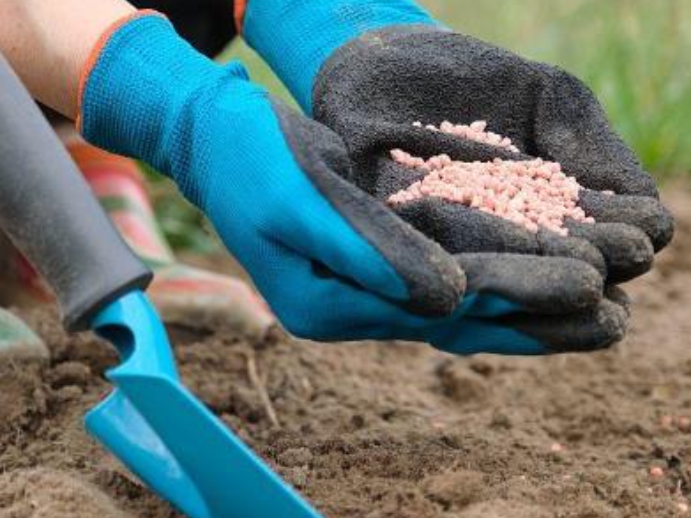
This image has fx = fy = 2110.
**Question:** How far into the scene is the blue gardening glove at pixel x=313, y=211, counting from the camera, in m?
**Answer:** About 0.786 m.

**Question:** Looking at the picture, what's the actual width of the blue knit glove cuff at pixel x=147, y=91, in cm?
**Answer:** It measures about 6.4 cm.

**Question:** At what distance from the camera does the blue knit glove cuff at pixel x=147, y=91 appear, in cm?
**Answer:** The camera is 84.4 cm from the blue knit glove cuff at pixel x=147, y=91.

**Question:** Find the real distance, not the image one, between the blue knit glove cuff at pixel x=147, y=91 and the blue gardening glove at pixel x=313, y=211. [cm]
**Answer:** Approximately 10.4 cm.

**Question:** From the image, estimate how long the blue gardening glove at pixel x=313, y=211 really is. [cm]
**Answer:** Around 22.2 cm, longest side.

